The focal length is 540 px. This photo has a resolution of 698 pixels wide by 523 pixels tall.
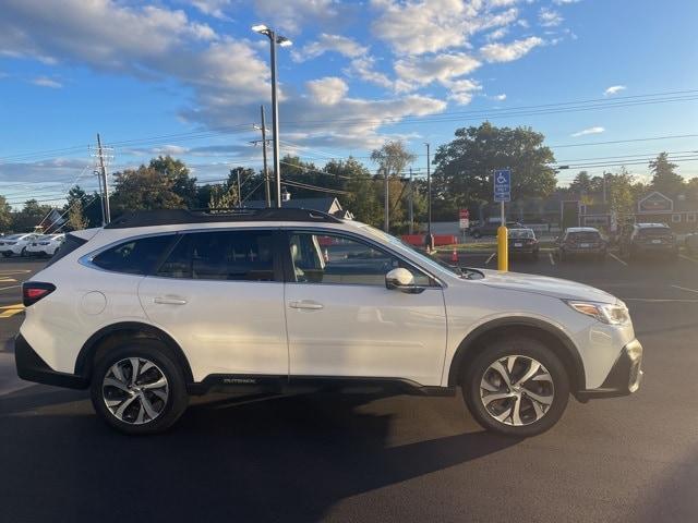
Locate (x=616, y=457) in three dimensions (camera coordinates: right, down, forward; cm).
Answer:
(194, 142, 394)

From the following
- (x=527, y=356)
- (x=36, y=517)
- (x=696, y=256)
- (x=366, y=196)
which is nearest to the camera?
(x=36, y=517)

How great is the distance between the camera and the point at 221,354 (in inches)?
170

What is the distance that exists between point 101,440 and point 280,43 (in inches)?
804

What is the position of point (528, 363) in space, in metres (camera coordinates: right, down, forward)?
(1.38, 0.79, 4.19)

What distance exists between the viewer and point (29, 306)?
4461mm

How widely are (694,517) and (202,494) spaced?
295 centimetres

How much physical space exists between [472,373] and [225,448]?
1998 mm

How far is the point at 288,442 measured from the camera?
169 inches

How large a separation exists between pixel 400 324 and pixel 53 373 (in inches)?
114

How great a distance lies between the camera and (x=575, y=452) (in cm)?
402

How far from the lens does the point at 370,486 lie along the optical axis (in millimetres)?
3553

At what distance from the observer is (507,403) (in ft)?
13.9

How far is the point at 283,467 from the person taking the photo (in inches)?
152

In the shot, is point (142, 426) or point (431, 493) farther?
point (142, 426)

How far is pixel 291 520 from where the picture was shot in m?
3.18

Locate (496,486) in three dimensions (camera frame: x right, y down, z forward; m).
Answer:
(0.96, 1.47, 3.54)

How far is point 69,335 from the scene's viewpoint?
14.5 ft

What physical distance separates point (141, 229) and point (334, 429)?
7.74 ft

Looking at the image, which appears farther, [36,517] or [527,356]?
[527,356]

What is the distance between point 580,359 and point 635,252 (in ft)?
69.0

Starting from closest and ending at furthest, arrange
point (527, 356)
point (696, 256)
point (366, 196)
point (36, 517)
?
point (36, 517), point (527, 356), point (696, 256), point (366, 196)

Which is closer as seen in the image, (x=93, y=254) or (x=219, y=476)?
(x=219, y=476)
